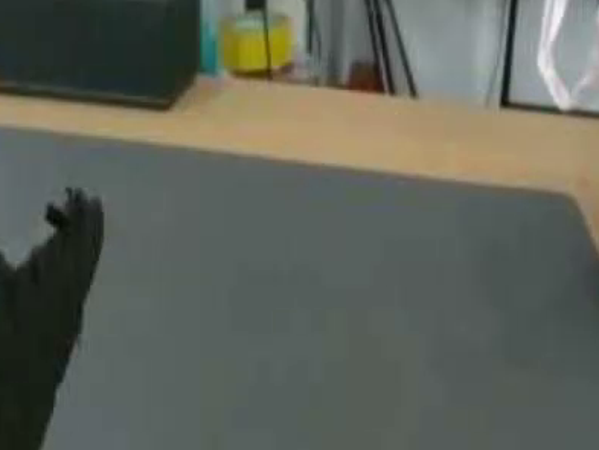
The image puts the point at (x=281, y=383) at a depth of 39.0 cm.
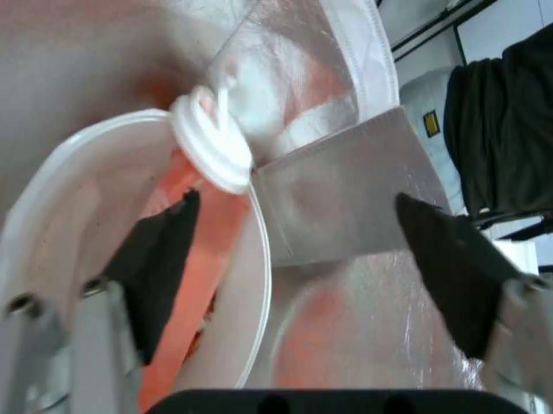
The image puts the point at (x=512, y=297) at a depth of 7.5 cm.
